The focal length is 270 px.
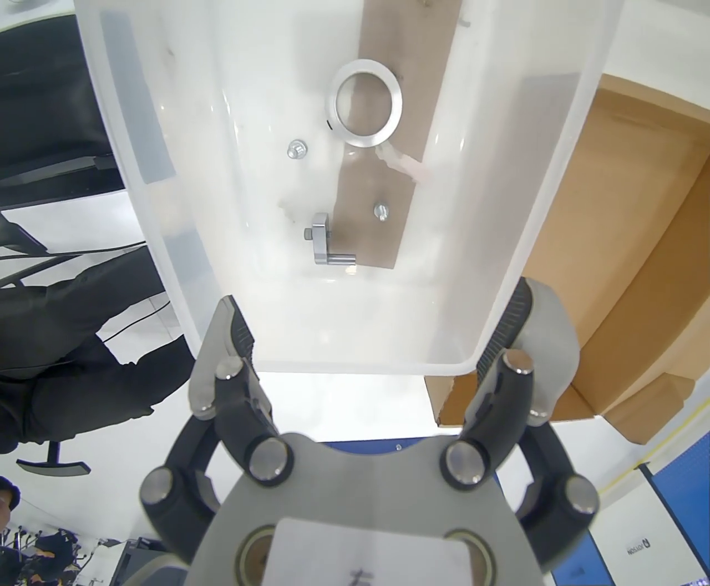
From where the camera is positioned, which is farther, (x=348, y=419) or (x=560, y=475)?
(x=348, y=419)

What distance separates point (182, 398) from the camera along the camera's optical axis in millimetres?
1453

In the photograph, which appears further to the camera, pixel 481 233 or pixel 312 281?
pixel 312 281

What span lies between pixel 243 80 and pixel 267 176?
6.2 centimetres

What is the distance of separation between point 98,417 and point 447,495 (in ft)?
3.387

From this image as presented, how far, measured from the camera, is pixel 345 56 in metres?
0.163

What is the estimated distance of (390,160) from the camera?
0.659ft

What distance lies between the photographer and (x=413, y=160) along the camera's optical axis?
201 millimetres

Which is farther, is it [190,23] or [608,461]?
[608,461]

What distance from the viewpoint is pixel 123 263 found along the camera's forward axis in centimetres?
63.1

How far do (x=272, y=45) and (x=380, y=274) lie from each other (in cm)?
18.9

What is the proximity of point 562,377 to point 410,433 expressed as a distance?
1.406 feet

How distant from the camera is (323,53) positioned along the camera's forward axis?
0.528 ft

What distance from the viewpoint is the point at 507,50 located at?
0.165 meters

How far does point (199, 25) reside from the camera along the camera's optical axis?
146 millimetres

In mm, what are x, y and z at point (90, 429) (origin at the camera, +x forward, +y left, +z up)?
(667, 783, -420)

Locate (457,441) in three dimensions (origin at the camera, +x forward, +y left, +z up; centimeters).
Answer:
(6.1, -2.1, -3.7)

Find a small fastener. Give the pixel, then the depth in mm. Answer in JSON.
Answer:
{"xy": [298, 149], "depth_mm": 187}

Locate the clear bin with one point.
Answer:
(138,138)

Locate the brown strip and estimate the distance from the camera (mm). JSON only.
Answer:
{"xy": [427, 67], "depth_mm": 169}
